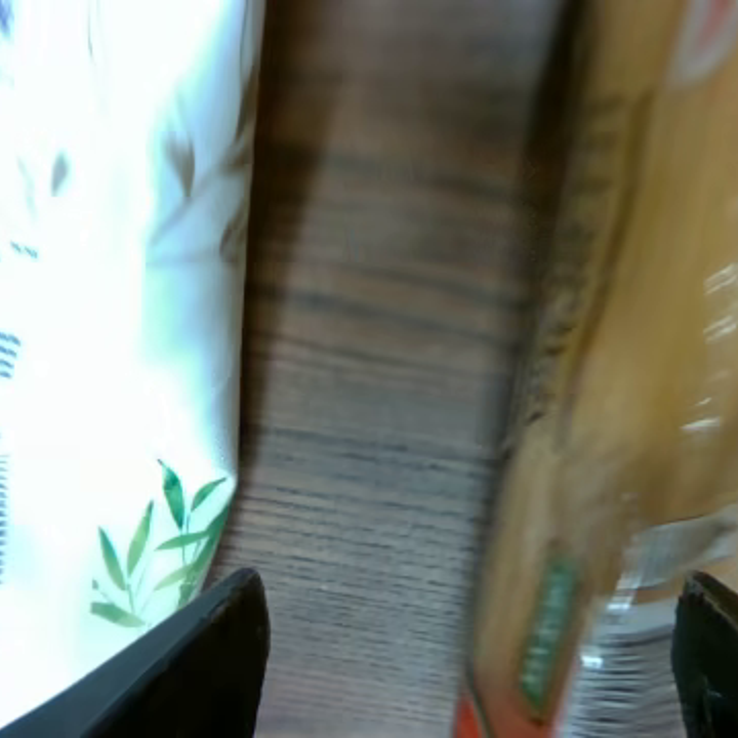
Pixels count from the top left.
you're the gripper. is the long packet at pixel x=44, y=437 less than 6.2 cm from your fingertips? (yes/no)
no

